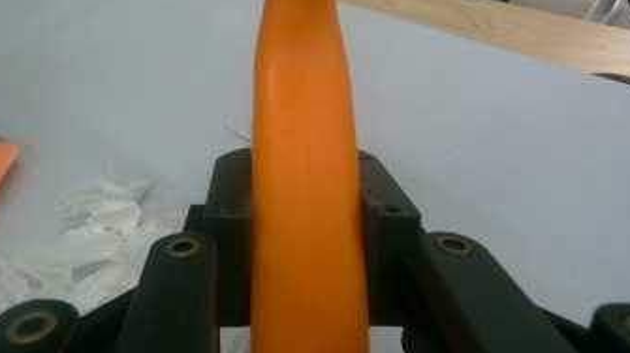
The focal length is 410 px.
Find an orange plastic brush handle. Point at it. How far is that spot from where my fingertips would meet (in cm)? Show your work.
Where the fingertips would meet: at (289, 183), depth ≈ 11.2 cm
Orange plastic brush handle: at (309, 316), depth ≈ 7.4 cm
Ahead = object depth − fingertip depth = 7.4 − 11.2 = -3.8 cm
Right of the fingertips ≈ 0.1 cm
Down from the fingertips ≈ 2.2 cm
Total distance = √(ahead² + right² + down²) = √((-3.8)² + 0.1² + 2.2²) = 4.4 cm
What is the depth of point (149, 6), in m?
0.368
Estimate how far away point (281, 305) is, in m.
0.075
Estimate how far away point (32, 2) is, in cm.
39.8
